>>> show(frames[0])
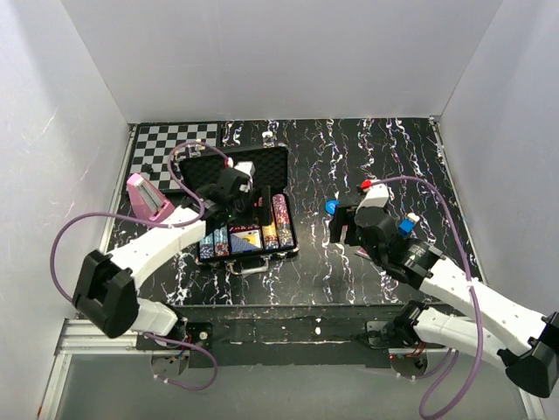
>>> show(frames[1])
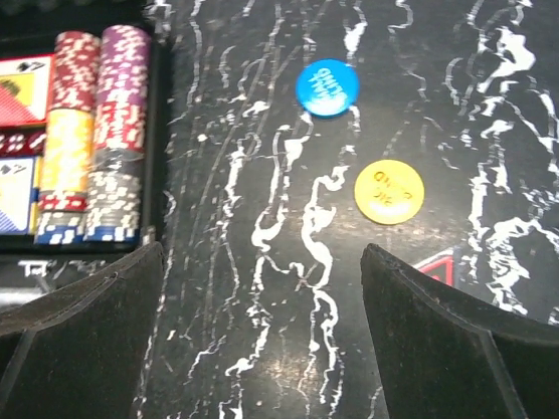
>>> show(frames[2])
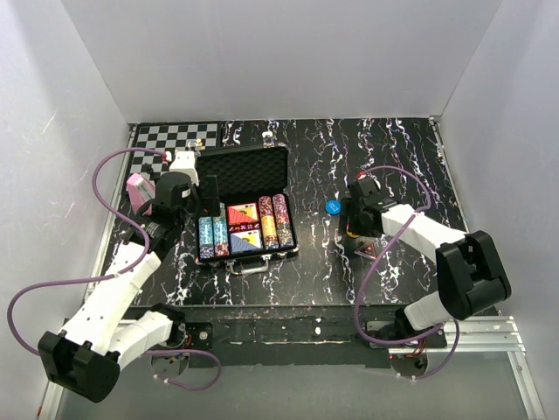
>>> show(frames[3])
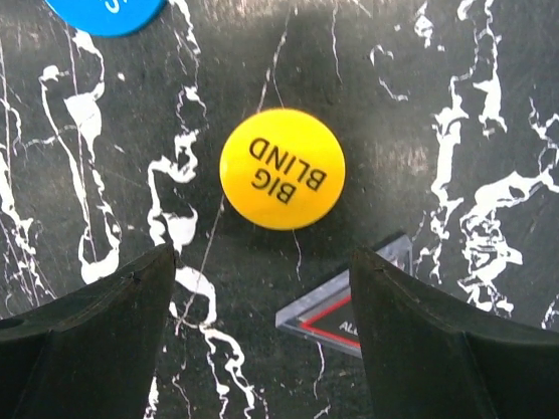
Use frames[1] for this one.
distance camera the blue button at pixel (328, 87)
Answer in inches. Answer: 12.7
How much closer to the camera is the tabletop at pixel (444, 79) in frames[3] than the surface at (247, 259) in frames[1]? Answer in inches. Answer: 6.7
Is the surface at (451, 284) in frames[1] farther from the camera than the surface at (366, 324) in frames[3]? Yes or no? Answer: yes
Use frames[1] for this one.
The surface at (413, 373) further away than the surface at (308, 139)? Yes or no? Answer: no
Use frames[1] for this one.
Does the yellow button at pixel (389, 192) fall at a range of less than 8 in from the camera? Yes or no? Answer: no
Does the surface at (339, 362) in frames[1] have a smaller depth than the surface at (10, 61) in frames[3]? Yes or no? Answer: no
